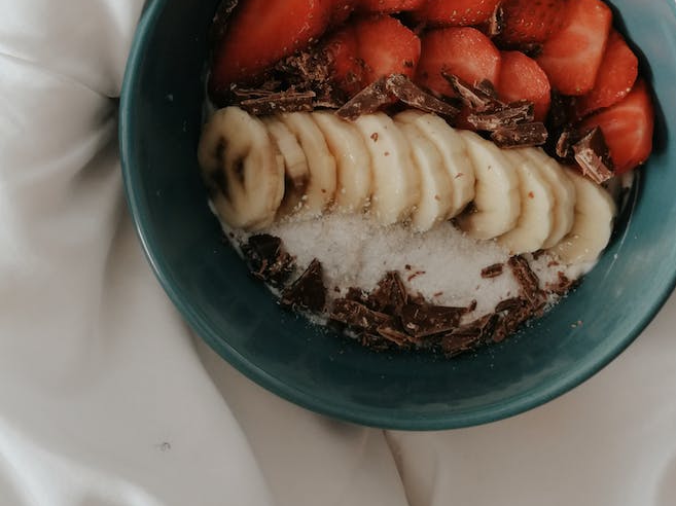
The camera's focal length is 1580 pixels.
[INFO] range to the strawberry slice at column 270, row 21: 40.8 centimetres.
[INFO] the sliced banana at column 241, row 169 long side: 3.3 centimetres.
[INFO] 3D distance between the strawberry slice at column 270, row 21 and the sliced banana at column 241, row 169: 3.9 centimetres.
